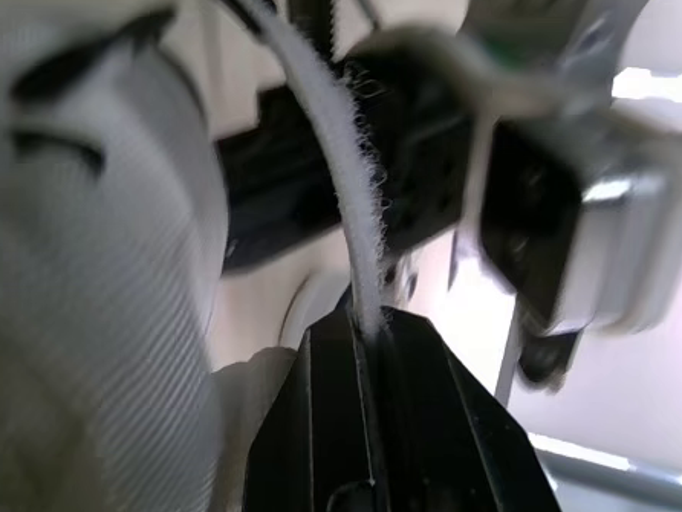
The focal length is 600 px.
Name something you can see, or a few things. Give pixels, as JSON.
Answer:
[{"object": "white hook-and-loop strap", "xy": [334, 116]}]

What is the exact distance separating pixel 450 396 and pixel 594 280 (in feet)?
0.216

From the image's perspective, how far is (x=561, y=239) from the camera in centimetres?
12.0

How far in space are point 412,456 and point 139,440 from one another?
0.031 meters

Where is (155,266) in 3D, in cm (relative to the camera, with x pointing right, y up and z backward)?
(-2.3, -0.1, -7.1)

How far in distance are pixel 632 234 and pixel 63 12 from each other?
0.356ft

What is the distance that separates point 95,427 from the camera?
0.063 metres

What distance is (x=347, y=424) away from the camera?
0.066 m

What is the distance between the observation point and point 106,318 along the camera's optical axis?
0.065 meters

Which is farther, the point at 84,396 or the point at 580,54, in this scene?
the point at 580,54

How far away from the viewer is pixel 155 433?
0.068 metres

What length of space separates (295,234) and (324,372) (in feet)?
0.259

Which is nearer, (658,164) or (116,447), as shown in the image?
(116,447)

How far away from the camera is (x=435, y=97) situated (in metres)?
0.150

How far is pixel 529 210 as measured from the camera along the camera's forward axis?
0.131 metres

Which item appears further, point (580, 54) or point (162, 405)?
point (580, 54)

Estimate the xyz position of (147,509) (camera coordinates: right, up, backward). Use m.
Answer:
(-0.023, -0.030, -0.066)

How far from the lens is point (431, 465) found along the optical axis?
61 mm
